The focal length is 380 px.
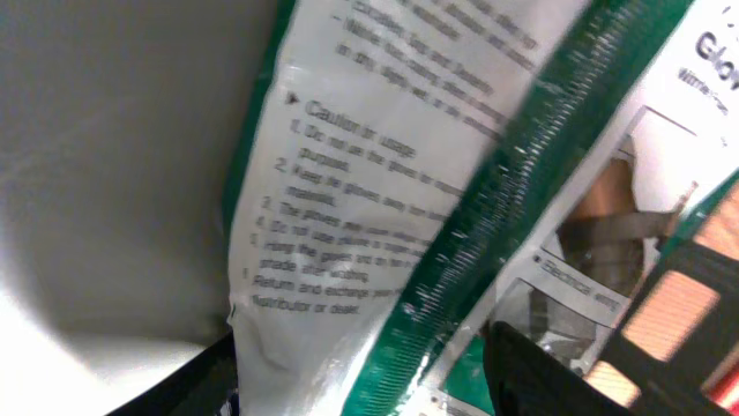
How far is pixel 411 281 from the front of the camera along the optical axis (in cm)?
9.3

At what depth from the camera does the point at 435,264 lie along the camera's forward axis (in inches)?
3.63

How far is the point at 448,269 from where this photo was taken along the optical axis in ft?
0.305

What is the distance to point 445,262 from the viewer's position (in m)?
0.092

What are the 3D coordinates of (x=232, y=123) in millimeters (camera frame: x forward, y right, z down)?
(71, -27, -16)

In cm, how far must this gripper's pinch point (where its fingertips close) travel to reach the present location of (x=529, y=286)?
4.6

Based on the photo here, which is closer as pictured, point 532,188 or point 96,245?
point 96,245

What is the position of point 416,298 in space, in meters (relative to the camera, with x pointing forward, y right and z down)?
(0.095, 0.011, 0.023)

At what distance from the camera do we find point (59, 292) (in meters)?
0.072

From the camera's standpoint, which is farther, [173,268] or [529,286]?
[529,286]

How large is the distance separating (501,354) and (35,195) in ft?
0.313

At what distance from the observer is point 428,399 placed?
4.07 inches

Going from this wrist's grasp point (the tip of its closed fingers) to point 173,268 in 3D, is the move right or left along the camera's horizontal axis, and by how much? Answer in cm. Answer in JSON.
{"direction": "left", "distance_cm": 4.0}

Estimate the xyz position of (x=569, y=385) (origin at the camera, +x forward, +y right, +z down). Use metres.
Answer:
(0.062, 0.033, 0.029)

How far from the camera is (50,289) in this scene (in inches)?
2.81

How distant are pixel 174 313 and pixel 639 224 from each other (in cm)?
13.0

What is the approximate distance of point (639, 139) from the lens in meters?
0.102

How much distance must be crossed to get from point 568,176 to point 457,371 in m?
0.060

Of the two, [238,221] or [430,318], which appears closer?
[238,221]

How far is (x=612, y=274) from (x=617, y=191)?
2.6 centimetres

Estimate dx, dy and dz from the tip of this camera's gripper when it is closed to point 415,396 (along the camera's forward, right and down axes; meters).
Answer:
(0.008, 0.013, 0.019)

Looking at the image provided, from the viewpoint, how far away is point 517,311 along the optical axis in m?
0.104

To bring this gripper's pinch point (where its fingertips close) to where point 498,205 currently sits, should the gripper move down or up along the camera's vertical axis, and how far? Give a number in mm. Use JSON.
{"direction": "up", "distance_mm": 35}
